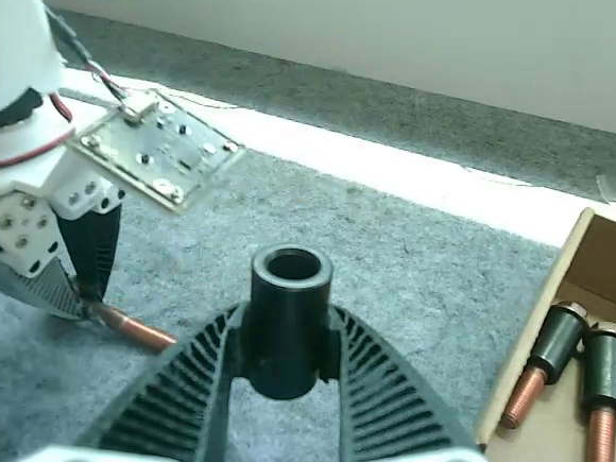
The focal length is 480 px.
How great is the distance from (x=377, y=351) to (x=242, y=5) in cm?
46.5

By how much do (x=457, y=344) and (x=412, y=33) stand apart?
0.30 metres

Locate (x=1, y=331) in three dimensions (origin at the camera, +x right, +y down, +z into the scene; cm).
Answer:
(-15.3, 5.0, 24.0)

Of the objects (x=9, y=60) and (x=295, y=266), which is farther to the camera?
(x=9, y=60)

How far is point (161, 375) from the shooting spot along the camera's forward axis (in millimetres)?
96

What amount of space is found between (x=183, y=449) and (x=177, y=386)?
0.01 m

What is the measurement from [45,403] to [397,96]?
1.200 feet

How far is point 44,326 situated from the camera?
0.801 ft

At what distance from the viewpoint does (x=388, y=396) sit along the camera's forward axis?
0.09m

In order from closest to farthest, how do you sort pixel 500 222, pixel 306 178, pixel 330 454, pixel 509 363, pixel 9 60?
pixel 9 60 < pixel 509 363 < pixel 330 454 < pixel 500 222 < pixel 306 178

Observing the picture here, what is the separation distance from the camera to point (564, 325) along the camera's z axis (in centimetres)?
23.3

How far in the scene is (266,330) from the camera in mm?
115

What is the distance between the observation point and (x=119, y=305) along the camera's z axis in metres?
0.26

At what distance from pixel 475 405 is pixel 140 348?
0.528ft

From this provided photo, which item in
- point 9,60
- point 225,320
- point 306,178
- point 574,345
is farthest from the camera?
point 306,178

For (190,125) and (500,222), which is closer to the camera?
(190,125)

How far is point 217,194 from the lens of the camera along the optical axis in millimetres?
327

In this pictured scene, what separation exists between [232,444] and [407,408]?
138 mm

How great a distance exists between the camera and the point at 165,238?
294 millimetres

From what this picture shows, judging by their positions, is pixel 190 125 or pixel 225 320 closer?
pixel 225 320

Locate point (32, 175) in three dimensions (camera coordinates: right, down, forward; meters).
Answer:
(-0.089, -0.018, 0.155)

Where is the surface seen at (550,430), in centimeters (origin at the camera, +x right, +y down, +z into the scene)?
(10.7, 8.8, 21.2)

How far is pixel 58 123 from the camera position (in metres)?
0.17
